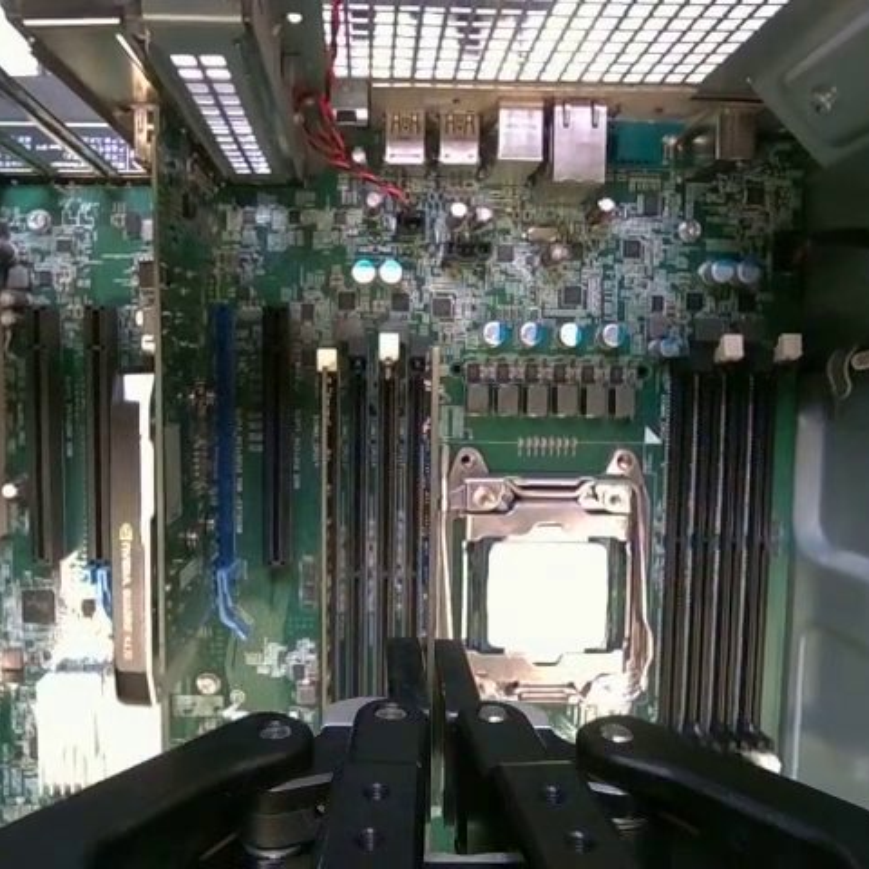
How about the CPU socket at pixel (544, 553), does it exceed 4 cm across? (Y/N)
Y

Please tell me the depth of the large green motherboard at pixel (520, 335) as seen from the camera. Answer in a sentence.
From the viewpoint of this photo, the large green motherboard at pixel (520, 335) is 24.7 cm away.

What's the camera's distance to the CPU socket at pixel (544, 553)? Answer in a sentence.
The CPU socket at pixel (544, 553) appears at a camera distance of 25.1 cm.

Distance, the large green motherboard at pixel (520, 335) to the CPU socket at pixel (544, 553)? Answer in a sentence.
Measured in 3D, the distance from the large green motherboard at pixel (520, 335) to the CPU socket at pixel (544, 553) is 7.7 cm.

